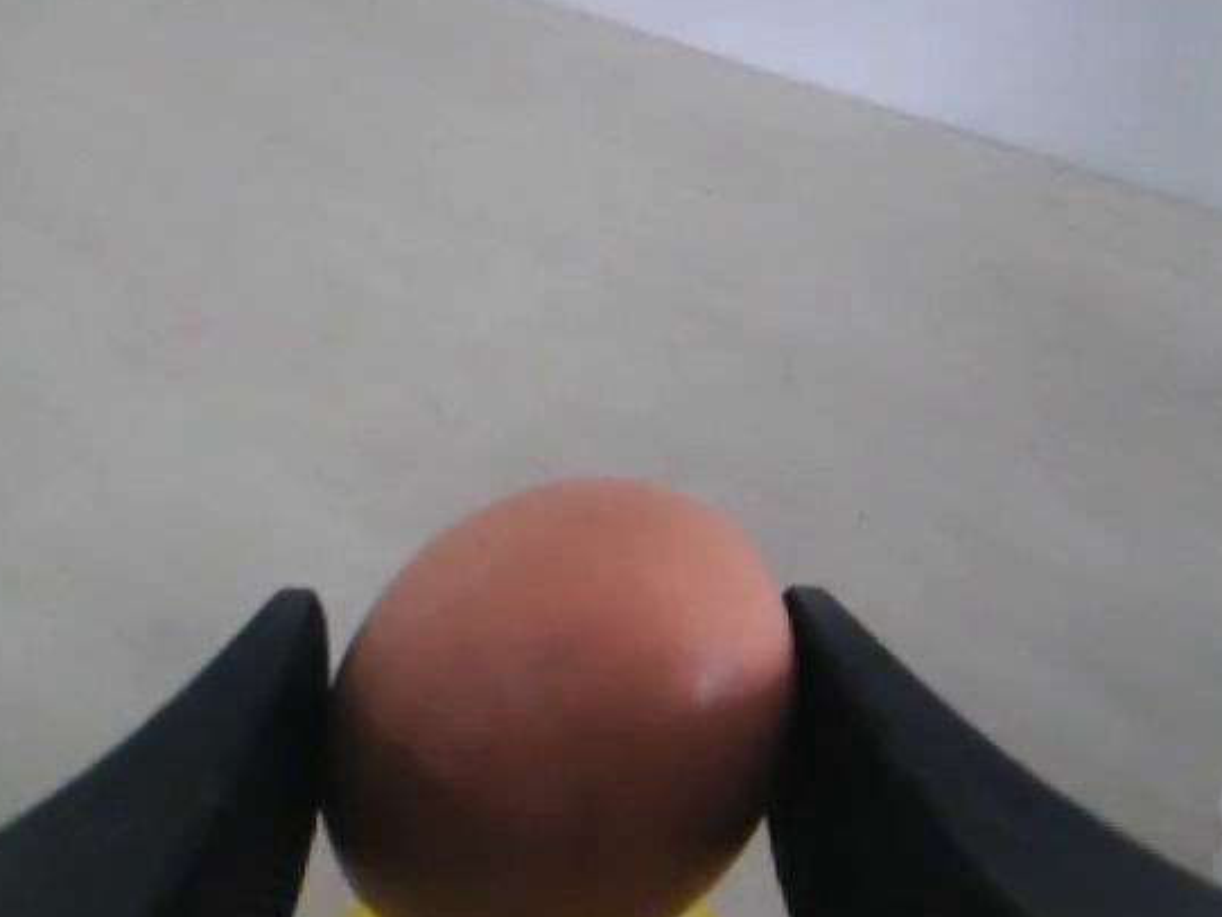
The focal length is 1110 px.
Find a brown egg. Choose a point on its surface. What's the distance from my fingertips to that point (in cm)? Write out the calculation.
Where the fingertips would meet: at (554, 669), depth ≈ 12.0 cm
Brown egg: at (559, 701), depth ≈ 9.0 cm
Ahead = object depth - fingertip depth = 9.0 - 12.0 = -3.0 cm
Right of the fingertips ≈ 0.1 cm
Down from the fingertips ≈ -0.5 cm
Distance = sqrt(ahead^2 + right^2 + down^2) = sqrt((-3.0)^2 + 0.1^2 + (-0.5)^2) = 3.0 cm
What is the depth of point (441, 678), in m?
0.094
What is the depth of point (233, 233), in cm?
43.1
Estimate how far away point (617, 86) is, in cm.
54.8
